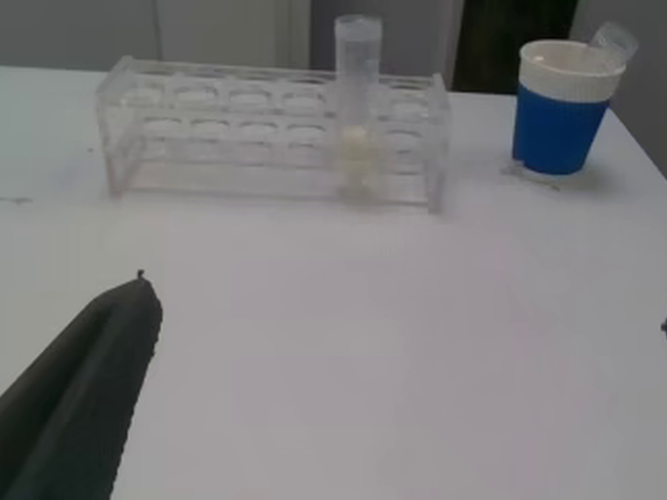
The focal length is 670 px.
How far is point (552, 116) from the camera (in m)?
0.50
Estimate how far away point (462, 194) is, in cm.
51.0
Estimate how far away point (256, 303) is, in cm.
39.3
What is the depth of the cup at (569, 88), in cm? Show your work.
True span ≈ 10.0 cm
Opposite edges: (562, 172), (574, 41)
Span in the image = √((574 - 562)² + (172 - 41)²) = 132 px
Distance from the camera = focal length · true span / span in the image = 670 · 10.0 / 132 = 50.8 cm
